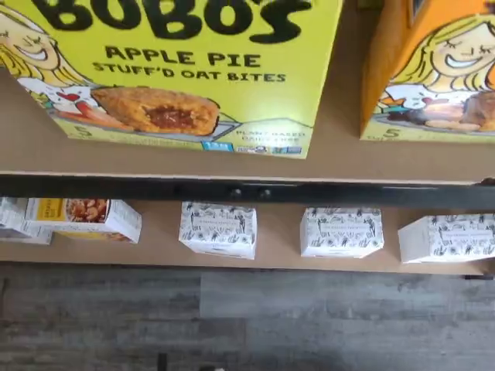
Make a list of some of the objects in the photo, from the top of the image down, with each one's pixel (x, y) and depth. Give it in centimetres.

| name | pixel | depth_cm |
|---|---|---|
| orange snack box | [429, 71] | 21.1 |
| white and yellow box | [93, 219] | 74.7 |
| white and yellow box | [14, 227] | 80.4 |
| white and yellow box | [230, 231] | 75.1 |
| white and yellow box | [325, 232] | 74.8 |
| white patterned box | [447, 238] | 73.4 |

